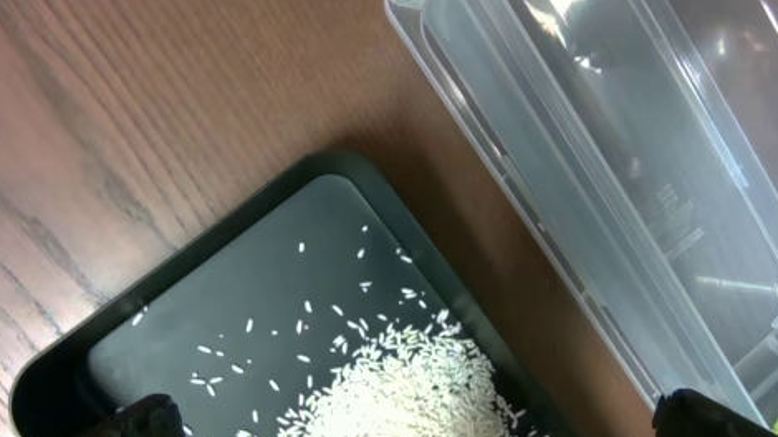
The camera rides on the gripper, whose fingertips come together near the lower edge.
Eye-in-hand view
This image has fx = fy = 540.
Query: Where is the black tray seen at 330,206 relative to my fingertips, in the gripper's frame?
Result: Left 44 mm, down 38 mm and forward 185 mm.
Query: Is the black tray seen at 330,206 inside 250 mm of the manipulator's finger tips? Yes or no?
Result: Yes.
